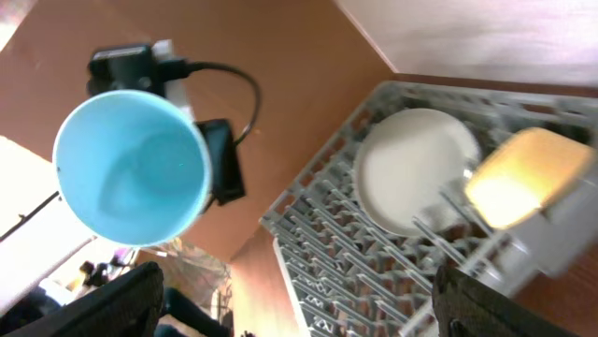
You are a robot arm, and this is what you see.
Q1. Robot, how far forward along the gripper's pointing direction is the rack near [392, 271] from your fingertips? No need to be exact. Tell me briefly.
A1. Around 30 centimetres forward.

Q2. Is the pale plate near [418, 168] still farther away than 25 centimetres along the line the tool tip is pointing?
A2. yes

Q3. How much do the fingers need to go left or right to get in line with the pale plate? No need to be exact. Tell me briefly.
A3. Roughly 18 centimetres to the right for the pale plate.

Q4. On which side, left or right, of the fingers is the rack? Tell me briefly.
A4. Right, as far as I can tell.

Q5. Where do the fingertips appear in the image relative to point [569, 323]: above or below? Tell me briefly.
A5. The fingertips appear above point [569, 323] in the image.

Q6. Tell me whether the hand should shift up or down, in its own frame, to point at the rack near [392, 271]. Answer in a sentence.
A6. In gripper coordinates, the vertical direction toward the rack near [392, 271] is down.

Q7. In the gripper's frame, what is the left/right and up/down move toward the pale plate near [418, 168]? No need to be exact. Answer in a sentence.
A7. The in-plane displacement from the gripper axis to the pale plate near [418, 168] amounts to 18 centimetres to the right and 12 centimetres down.

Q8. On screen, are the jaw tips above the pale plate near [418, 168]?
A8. No.

